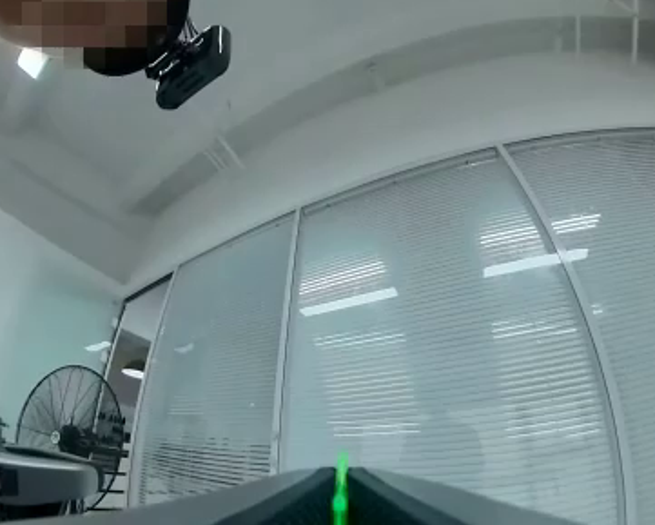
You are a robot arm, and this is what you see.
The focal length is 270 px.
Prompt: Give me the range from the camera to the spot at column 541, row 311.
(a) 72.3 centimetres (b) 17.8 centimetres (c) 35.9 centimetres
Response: a

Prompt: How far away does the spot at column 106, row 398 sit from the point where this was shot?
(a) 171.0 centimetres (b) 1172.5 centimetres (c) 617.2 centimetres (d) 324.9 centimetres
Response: a

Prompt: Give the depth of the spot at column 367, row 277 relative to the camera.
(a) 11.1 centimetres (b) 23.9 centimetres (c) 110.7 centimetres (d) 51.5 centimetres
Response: c

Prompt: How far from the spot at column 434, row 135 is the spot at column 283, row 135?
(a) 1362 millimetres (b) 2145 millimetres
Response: a

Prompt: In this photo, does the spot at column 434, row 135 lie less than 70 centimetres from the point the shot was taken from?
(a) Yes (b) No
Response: b

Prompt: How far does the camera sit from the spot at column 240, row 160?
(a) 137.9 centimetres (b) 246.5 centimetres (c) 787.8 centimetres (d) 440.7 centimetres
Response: b

